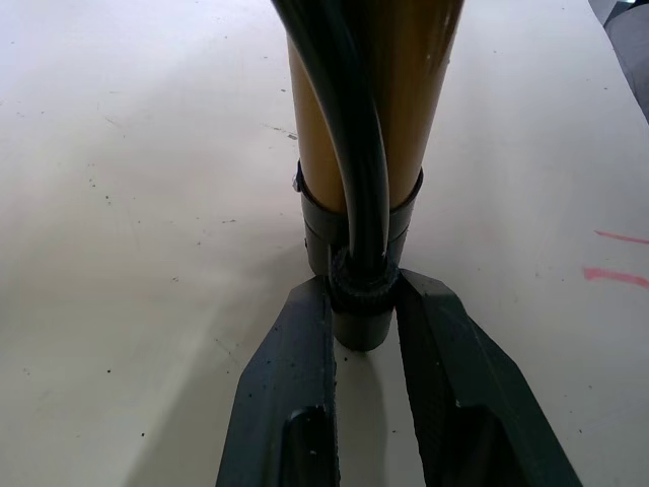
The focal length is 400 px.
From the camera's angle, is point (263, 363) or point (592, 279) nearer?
point (263, 363)

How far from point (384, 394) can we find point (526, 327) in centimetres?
4.3

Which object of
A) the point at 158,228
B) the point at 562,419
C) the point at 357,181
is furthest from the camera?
the point at 158,228

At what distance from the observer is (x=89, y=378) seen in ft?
0.31

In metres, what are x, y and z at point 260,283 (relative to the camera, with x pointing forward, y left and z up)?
(0.113, 0.018, -0.011)

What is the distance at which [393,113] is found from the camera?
2.48 inches

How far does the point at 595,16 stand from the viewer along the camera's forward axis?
0.26 m

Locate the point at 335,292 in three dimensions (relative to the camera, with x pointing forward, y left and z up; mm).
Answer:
(86, -2, -11)

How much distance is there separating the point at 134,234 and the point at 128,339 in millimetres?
36

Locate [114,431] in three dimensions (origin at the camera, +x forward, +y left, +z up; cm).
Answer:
(8.8, 4.7, -4.2)

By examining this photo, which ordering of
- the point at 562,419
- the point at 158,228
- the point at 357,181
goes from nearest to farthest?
the point at 357,181 < the point at 562,419 < the point at 158,228

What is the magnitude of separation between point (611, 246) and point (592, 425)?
6.4 centimetres

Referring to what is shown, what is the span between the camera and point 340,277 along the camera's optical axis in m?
0.08

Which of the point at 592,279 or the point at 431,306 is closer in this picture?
the point at 431,306

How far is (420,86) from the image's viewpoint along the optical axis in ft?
0.20

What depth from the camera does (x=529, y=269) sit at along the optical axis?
0.12 meters

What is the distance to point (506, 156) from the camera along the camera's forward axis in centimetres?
15.4

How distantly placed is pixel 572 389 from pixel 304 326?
7.1cm

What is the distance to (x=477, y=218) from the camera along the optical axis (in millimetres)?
132

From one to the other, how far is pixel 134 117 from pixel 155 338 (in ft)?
0.34

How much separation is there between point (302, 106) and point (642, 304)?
113 millimetres

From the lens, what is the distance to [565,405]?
0.09 metres
